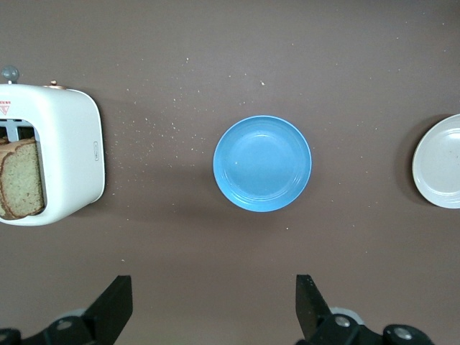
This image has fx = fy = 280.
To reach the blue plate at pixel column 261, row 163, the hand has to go right.
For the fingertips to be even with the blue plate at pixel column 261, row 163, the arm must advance forty-two centimetres.
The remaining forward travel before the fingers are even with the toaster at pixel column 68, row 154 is twenty-nine centimetres.
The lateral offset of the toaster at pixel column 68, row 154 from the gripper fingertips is twenty-six centimetres to the left.
